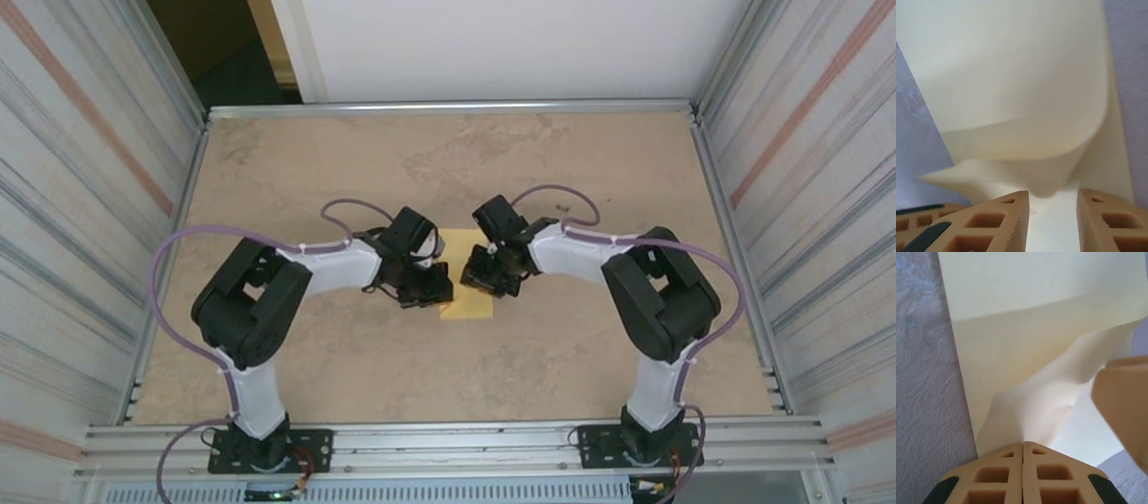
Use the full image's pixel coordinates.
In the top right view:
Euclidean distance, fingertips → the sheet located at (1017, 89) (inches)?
Estimated at 2.0 inches.
